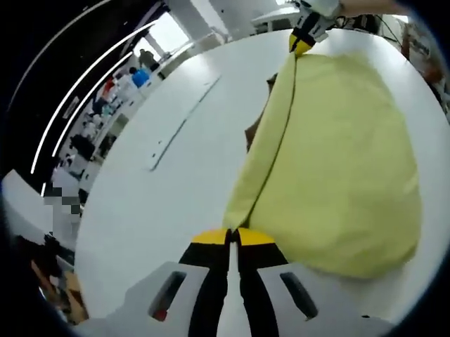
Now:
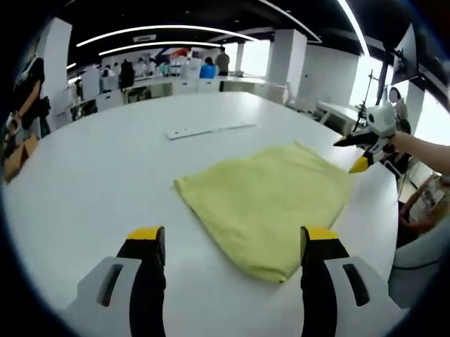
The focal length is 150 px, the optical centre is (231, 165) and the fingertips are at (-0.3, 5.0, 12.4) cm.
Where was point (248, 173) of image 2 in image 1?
[278, 137]
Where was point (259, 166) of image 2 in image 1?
[278, 114]
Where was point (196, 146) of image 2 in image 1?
[184, 150]
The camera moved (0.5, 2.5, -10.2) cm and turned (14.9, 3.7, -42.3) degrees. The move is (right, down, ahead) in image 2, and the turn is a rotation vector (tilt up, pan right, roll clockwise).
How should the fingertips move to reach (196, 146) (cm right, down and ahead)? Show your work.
In image 1: (184, 150)
Lens distortion: too large to triangulate
Depth ≈ 34.7 cm
Right of the camera ≈ -8.4 cm
Down from the camera ≈ -4.6 cm
From the fingertips = (right, down, depth) - fingertips = (-8.4, -4.6, 34.7) - (-0.3, 5.0, 12.4) = (-8.1, -9.6, 22.3) cm
If I closed now, would that point be between the fingertips? no
